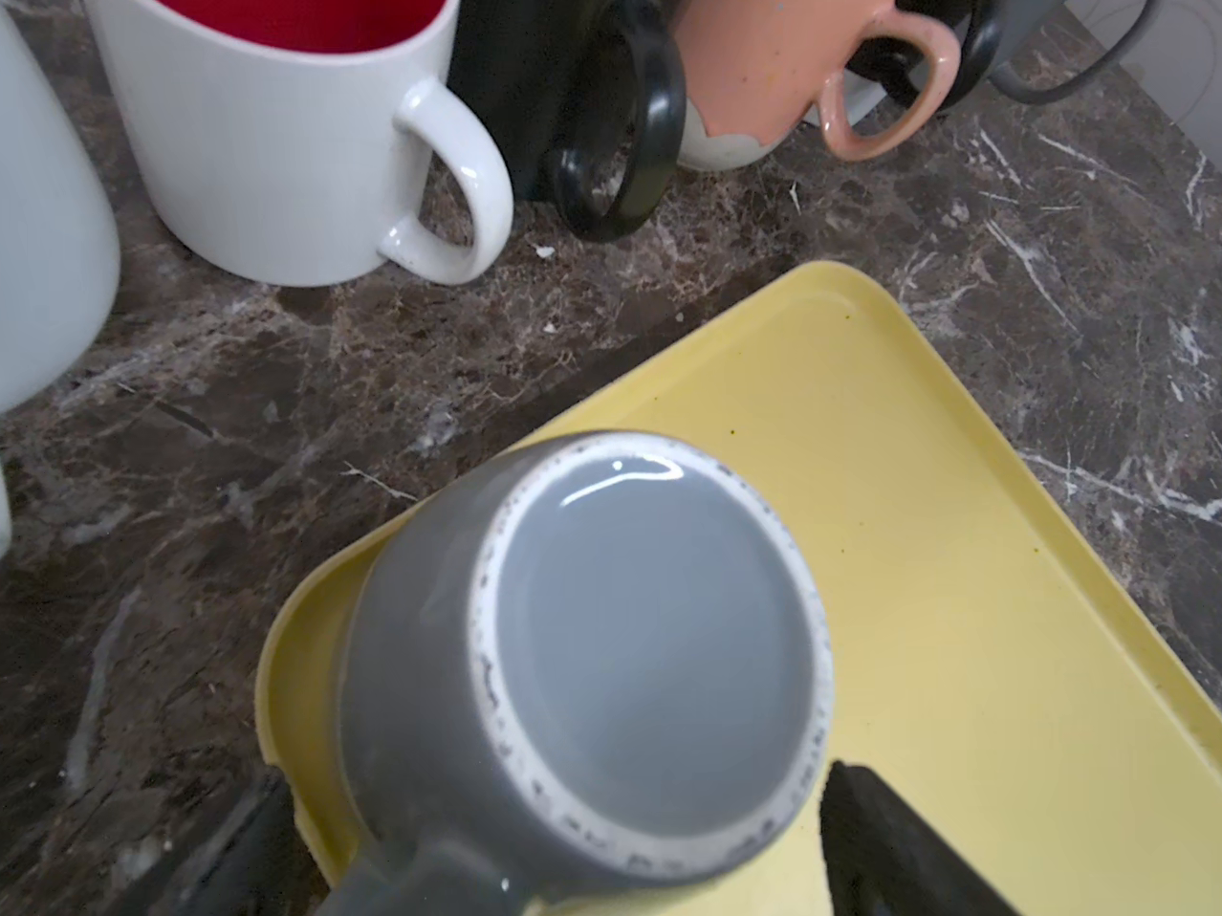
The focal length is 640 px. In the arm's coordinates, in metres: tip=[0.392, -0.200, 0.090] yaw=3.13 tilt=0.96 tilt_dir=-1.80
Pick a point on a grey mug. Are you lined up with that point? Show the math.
Grey mug: at (643, 657)
Spot straight below the gripper: (555, 809)
Error right in the picture ≈ 0.005 m
Error up in the picture ≈ 0.017 m
Picture right, in the arm's axes = (cos(yaw), sin(yaw)) = (cos(3.13), sin(3.13)) = (-1.000, 0.012)
Picture up, in the arm's axes = (-sin(yaw), cos(yaw)) = (-0.012, -1.000)
Move = error right × picture right + error up × picture up = 0.005 × (-1.000, 0.012) + 0.017 × (-0.012, -1.000) = (-0.005, -0.017) m
Target = tip + move = (0.392, -0.200) + (-0.005, -0.017) = (0.387, -0.217) m
Distance to move = √((-0.005)² + (-0.017)²) = 0.018 m
Lined up (within 0.02 m)? 0.018 < 0.02, so yes
